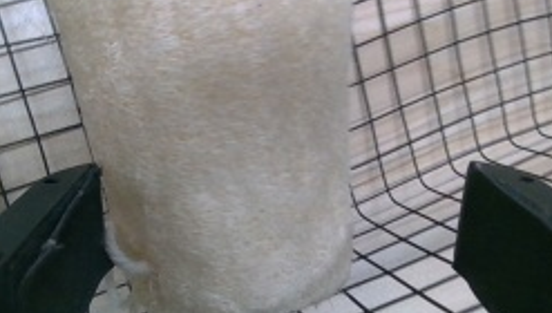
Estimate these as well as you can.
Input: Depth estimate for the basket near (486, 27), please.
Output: about 18.1cm
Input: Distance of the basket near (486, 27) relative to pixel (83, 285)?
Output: about 16.2cm
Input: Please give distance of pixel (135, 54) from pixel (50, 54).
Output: about 7.3cm
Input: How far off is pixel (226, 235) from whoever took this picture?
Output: about 8.7cm
